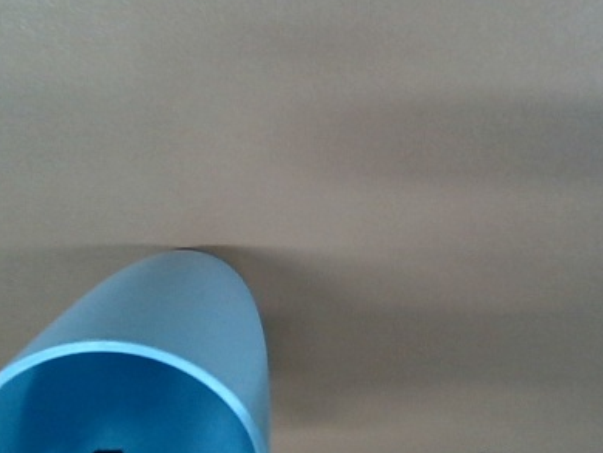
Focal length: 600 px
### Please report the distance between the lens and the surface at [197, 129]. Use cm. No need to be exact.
It's 23 cm away.

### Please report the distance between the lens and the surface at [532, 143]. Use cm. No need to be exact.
It's 23 cm away.

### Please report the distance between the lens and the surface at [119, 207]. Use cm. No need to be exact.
It's 24 cm away.

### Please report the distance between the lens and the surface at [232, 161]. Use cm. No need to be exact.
It's 23 cm away.

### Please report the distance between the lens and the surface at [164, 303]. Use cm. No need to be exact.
It's 17 cm away.

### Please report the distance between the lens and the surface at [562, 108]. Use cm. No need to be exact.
It's 22 cm away.

